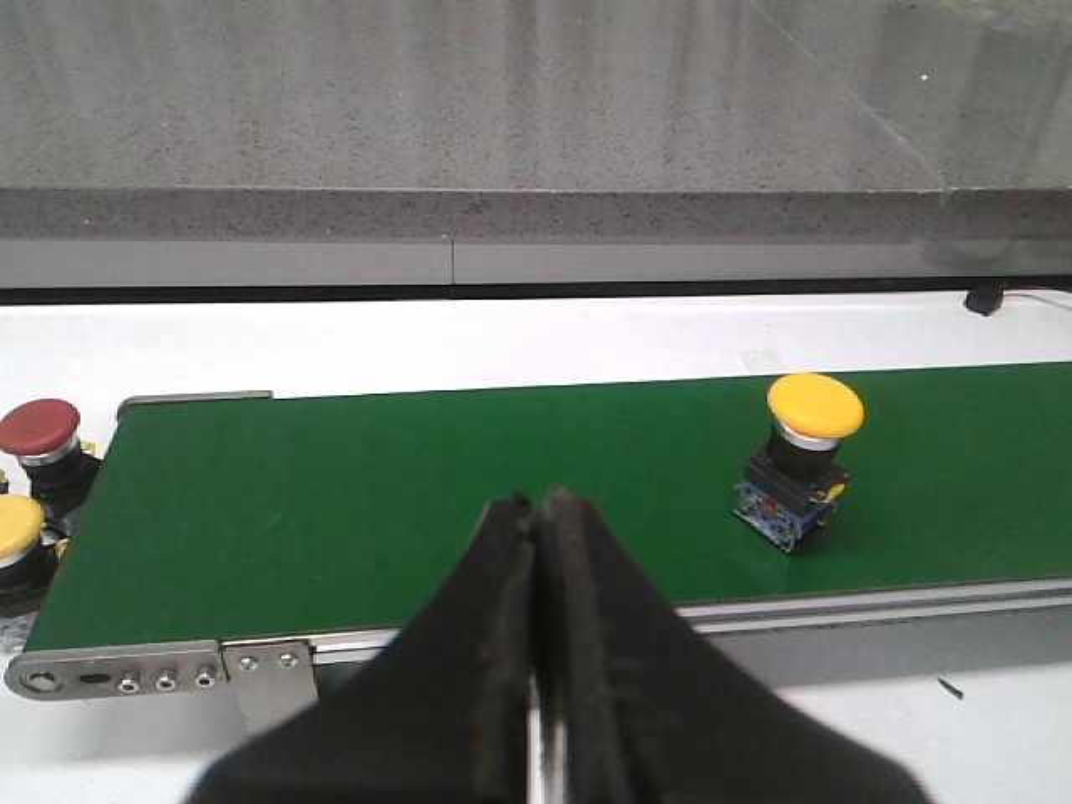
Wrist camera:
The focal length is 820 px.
(1) How wide does the yellow button at (816,406) measure (centimetres)? Roughly is fine.
Solution: 4 cm
(2) How far is the yellow button at (816,406) from where the picture was taken (centimetres)? Roughly is fine.
Solution: 35 cm
(3) Compute the depth of the red button at (39,426) in camera coordinates. Use centimetres. Roughly is fine.
Solution: 41 cm
